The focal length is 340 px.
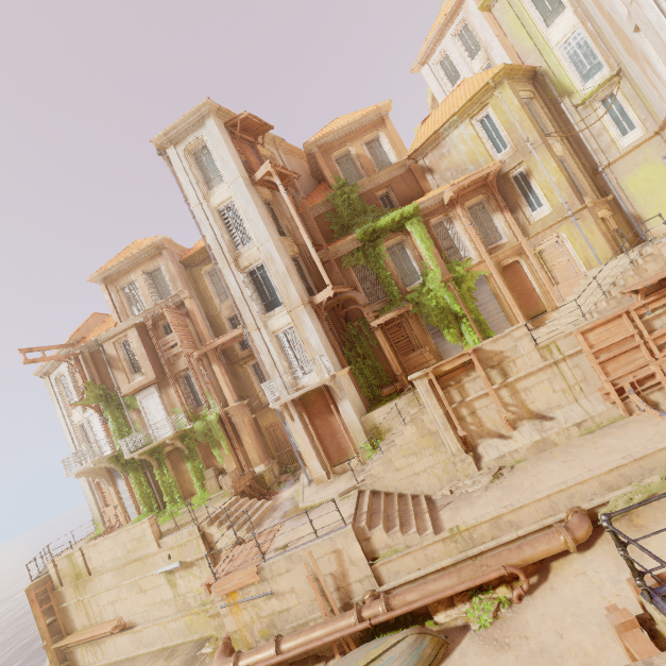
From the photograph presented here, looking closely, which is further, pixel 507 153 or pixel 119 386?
pixel 119 386

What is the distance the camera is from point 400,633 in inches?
349

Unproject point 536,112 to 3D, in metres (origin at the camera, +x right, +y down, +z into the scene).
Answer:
(11.45, -12.41, 19.18)

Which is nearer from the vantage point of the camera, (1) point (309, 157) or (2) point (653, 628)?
(2) point (653, 628)

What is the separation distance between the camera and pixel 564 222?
1765 centimetres

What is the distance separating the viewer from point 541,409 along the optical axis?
520 inches

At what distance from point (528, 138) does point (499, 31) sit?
1546 centimetres

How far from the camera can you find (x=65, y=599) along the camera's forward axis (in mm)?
18252

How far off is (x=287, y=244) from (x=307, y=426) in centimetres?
999

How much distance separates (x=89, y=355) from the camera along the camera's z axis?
77.2 ft

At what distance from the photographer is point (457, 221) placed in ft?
64.1

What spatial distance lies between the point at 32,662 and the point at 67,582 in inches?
1059

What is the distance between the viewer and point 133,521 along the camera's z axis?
844 inches

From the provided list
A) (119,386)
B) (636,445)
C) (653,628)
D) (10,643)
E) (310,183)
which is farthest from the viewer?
(10,643)

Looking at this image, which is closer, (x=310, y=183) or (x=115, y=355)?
(x=115, y=355)

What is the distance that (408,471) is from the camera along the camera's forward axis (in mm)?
13726

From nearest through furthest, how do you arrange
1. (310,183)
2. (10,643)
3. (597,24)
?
(597,24), (310,183), (10,643)

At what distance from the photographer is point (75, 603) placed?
18.0m

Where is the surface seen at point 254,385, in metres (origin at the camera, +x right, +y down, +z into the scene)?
(-5.50, 3.64, 23.73)

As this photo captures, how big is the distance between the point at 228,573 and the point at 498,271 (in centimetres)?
1891

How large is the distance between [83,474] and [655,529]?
2911cm

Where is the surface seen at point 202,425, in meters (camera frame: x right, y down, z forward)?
(-8.33, 5.89, 21.64)

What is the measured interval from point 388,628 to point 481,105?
24342mm
